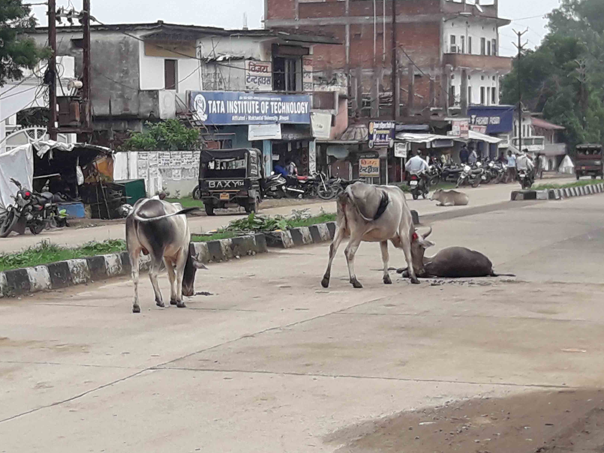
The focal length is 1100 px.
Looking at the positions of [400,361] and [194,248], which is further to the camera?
[194,248]

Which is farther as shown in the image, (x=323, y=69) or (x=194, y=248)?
(x=323, y=69)

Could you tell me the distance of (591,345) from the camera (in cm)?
907

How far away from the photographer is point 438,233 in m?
21.5

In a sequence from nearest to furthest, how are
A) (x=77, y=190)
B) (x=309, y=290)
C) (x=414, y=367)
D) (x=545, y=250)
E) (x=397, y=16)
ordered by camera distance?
(x=414, y=367) < (x=309, y=290) < (x=545, y=250) < (x=77, y=190) < (x=397, y=16)

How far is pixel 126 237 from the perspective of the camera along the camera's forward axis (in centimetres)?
1154

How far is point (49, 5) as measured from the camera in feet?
90.1

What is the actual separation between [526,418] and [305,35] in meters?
41.0

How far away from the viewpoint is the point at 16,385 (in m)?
7.64

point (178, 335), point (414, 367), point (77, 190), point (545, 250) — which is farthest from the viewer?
point (77, 190)

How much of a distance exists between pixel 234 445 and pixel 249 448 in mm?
91

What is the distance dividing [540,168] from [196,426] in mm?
62776

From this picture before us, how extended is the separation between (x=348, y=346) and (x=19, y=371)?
8.62 ft

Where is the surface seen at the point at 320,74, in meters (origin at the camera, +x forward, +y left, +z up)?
(63.64, -1.07, 8.82)

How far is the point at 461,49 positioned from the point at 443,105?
436 centimetres

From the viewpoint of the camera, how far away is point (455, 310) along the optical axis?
440 inches

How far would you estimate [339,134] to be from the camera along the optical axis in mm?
50844

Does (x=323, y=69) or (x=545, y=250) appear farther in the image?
(x=323, y=69)

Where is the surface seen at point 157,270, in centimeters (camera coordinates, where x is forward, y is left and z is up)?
(1146, 151, -46)

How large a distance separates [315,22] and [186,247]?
60213 mm

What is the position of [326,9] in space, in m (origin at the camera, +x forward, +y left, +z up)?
(70.32, -1.55, 13.95)

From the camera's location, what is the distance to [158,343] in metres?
9.31

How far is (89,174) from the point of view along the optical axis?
28.2 meters
